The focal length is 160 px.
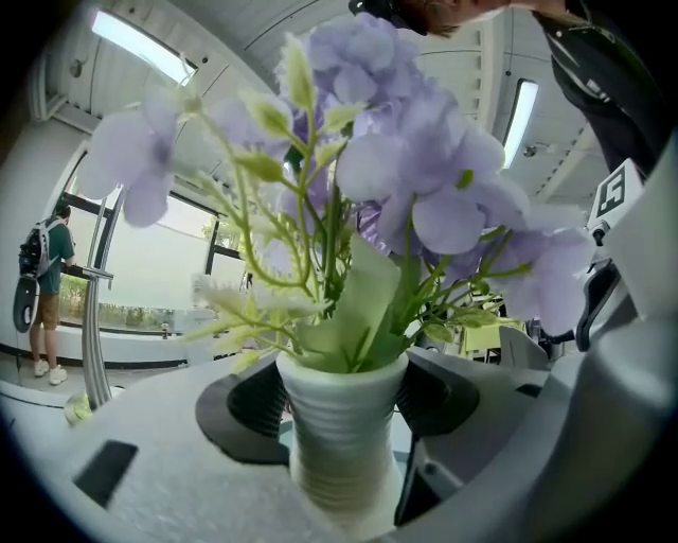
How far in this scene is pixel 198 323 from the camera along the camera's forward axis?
1.591 m

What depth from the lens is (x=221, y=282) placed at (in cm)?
253.3
